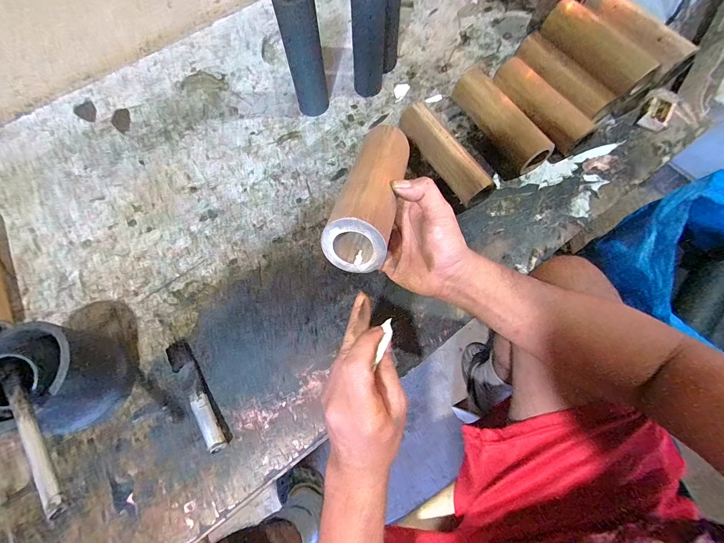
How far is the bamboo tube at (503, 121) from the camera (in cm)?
52.3
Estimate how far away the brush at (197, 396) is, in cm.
39.7
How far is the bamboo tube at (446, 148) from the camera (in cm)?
50.1
